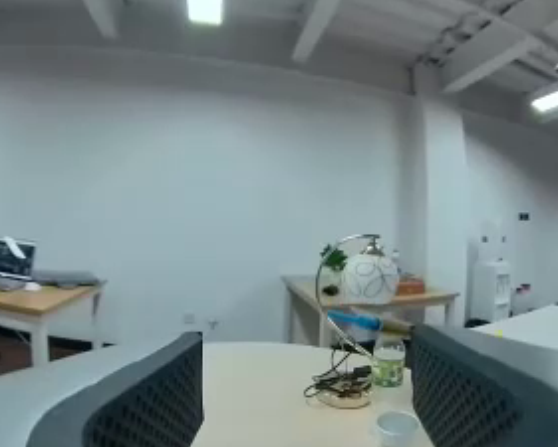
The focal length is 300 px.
depth from camera for the point at column 314, row 34
I need it in feet. Answer in a sentence.
Along the camera's viewing axis, the point at column 314, row 34 is 7 feet out.
What's the depth of the point at column 88, row 179 in this frame (feet)? Answer in a sentence.
The distance between the lens and the point at column 88, row 179 is 8 feet.
quick q: the point at column 366, row 12 under 4 feet from the cam?
No.
Please determine how far apart the point at column 38, row 110 and the point at column 88, row 179 are. I need it in feet. Answer in a sentence.
The distance separating the point at column 38, row 110 and the point at column 88, row 179 is roughly 3 feet.
